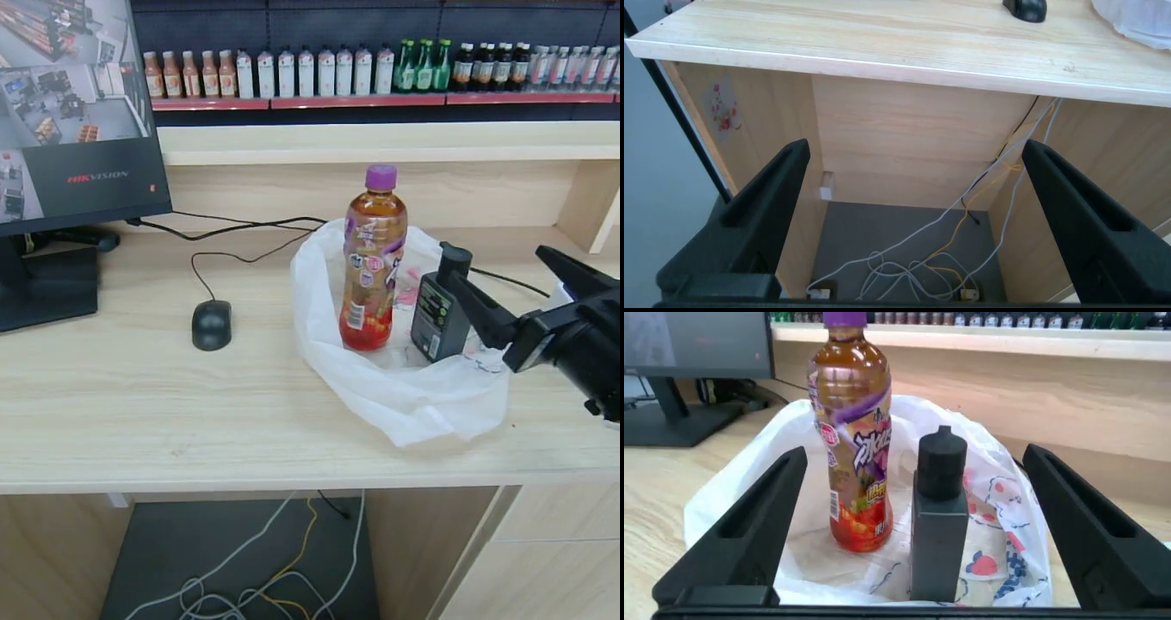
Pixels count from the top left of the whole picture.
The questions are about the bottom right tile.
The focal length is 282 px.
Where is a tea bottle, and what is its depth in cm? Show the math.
Pixel: (853, 440)
Opposite edges: (819, 432), (891, 432)
Size in pixels = 891 − 819 = 72 px
True size ≈ 5.8 cm
Depth = focal length × true size / size in pixels = 282 × 5.8 / 72 = 22.7 cm
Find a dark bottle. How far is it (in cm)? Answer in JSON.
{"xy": [936, 526], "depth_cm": 18.6}
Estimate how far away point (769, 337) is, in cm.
46.4
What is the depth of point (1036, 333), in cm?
35.6
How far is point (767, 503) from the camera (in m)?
0.09
